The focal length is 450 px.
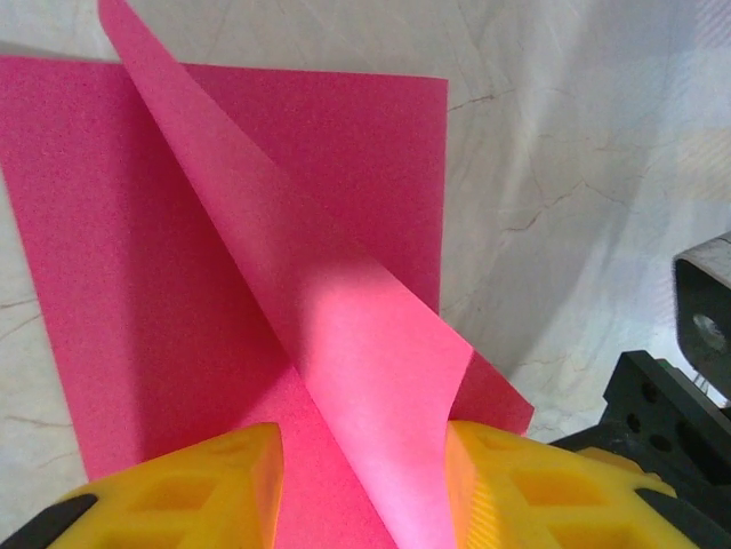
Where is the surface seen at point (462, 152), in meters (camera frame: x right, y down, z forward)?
(0.031, -0.037, 0.133)

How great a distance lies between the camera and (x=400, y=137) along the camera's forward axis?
11.3 cm

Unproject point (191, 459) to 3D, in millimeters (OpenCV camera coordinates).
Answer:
(-28, 30, 74)

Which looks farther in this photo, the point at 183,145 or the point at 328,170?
the point at 328,170

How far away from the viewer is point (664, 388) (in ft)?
0.47

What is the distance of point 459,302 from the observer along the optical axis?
0.15m

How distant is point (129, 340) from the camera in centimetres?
7.7

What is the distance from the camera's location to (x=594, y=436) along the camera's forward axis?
136 mm

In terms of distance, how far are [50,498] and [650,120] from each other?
30.2cm

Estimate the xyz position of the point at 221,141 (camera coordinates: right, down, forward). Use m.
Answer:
(-0.023, -0.022, 0.074)

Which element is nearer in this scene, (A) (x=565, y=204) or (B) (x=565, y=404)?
(A) (x=565, y=204)

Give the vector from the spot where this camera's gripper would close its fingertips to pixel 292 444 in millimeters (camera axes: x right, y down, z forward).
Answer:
(-16, 5, 13)

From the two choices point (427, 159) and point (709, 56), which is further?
point (709, 56)

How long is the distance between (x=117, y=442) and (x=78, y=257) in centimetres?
3.3

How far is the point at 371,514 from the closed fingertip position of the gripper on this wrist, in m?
0.05

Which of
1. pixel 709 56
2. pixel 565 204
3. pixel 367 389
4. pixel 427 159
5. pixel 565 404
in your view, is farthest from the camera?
pixel 709 56

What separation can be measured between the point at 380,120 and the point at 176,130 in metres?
0.05

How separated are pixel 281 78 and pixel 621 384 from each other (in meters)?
0.15

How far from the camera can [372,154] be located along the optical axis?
0.11m

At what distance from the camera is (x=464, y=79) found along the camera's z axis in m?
0.13

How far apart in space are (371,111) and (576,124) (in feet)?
0.39

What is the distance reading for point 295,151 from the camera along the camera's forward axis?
0.09m

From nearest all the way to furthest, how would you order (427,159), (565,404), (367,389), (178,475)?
1. (178,475)
2. (367,389)
3. (427,159)
4. (565,404)

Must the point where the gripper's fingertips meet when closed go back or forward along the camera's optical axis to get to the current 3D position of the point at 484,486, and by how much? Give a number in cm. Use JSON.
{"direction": "back", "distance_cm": 2.6}

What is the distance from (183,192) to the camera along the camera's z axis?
0.258ft

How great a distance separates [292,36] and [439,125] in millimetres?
49

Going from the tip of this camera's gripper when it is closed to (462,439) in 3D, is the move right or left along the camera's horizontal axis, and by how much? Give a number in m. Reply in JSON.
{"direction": "right", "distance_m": 0.018}
